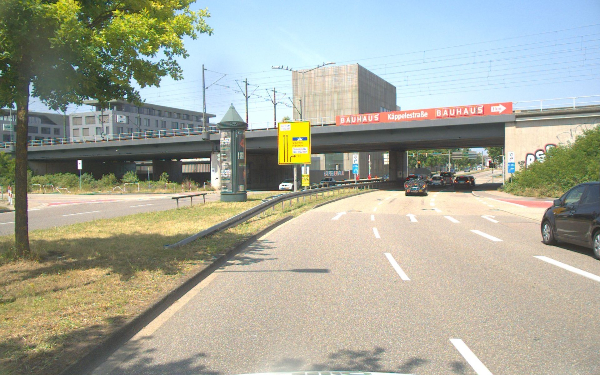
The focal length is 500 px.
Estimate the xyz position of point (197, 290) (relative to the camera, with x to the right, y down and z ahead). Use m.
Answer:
(-1.49, 1.41, 7.02)

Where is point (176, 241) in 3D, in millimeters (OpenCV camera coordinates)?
(-2863, 1203, 11209)

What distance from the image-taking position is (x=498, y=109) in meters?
46.6

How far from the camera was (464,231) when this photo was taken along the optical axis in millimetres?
15807

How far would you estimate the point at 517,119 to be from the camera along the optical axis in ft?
150

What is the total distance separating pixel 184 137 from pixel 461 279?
61.3 metres

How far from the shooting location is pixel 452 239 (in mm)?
13458

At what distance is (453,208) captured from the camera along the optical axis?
27.6 m

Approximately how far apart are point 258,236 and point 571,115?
129 ft

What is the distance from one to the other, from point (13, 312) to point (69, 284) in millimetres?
1523

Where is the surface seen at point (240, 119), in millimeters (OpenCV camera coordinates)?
(-3719, -3569, 28900)

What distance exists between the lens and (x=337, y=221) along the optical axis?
19162 mm

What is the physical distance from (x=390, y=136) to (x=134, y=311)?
50.5 meters

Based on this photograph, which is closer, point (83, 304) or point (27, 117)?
point (83, 304)

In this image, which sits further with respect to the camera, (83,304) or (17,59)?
(17,59)

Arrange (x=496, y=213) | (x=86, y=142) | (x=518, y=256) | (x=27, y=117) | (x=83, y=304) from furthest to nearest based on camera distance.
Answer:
(x=86, y=142), (x=496, y=213), (x=518, y=256), (x=27, y=117), (x=83, y=304)

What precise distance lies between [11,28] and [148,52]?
199 centimetres

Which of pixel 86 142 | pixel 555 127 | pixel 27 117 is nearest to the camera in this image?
pixel 27 117

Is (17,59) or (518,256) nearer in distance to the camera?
(17,59)

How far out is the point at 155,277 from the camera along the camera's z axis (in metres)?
7.05

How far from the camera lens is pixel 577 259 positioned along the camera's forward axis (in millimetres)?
10250

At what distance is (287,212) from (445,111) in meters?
31.7

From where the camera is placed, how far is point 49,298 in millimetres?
5829
